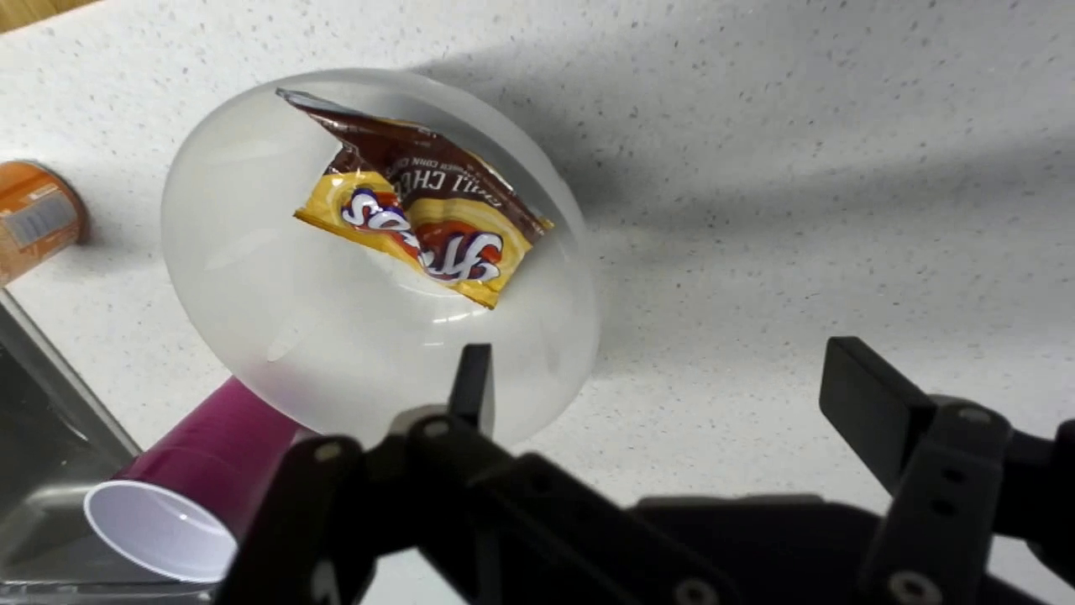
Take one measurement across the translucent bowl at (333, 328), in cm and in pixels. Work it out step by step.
Physical span ~ 19.0 cm
Edges: (165, 261), (588, 253)
Apparent span = sqrt((588 - 165)**2 + (261 - 253)**2) = 423 px
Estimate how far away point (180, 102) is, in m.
0.330
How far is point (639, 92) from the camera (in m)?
0.291
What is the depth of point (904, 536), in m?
0.076
